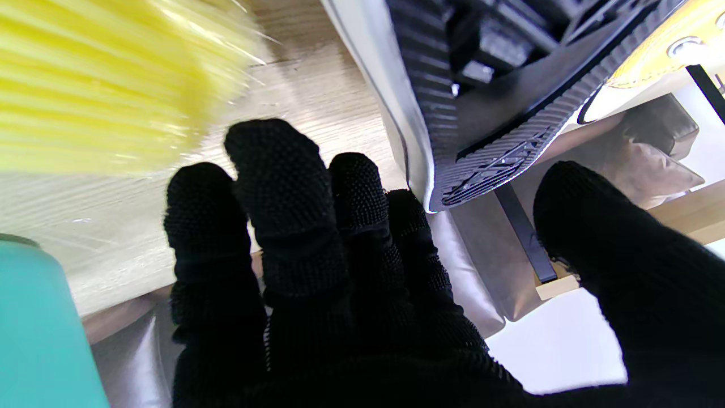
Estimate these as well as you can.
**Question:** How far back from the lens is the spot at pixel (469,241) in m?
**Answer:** 0.452 metres

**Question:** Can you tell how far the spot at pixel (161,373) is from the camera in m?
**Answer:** 0.373 metres

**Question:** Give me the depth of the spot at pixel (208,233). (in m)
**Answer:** 0.085 metres

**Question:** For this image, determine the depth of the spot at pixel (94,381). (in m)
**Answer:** 0.151 metres

